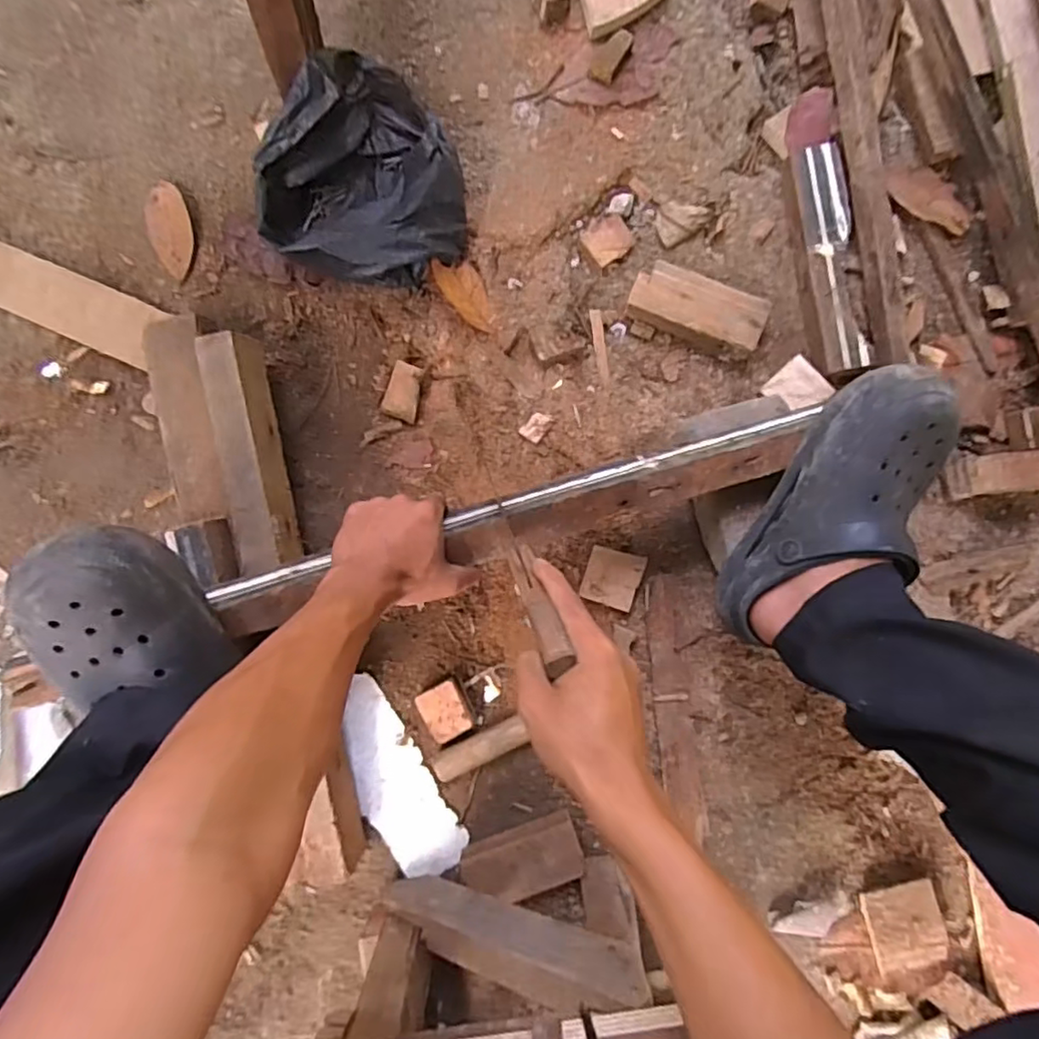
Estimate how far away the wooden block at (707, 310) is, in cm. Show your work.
Edges: (632, 285), (761, 335)
True size ≈ 14.8 cm
Size in the image = √((761 − 632)² + (335 − 285)²) = 138 px
Focal length ≈ 630 px
Depth = focal length × true size / size in the image = 630 × 14.8 / 138 = 67.6 cm
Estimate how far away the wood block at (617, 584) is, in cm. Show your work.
Edges: (621, 551), (603, 606)
True size ≈ 6.1 cm
Size in the image = √((621 − 603)² + (606 − 551)²) = 58 px
Depth = focal length × true size / size in the image = 630 × 6.1 / 58 = 66.3 cm
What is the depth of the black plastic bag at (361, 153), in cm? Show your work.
Edges: (360, 52), (360, 284)
True size ≈ 23.2 cm
Size in the image = 284 − 52 = 232 px
Depth = focal length × true size / size in the image = 630 × 23.2 / 232 = 63.0 cm
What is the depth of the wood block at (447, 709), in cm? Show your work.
Edges: (432, 687), (458, 738)
True size ≈ 6.1 cm
Size in the image = √((458 − 432)² + (738 − 687)²) = 57 px
Depth = focal length × true size / size in the image = 630 × 6.1 / 57 = 67.4 cm
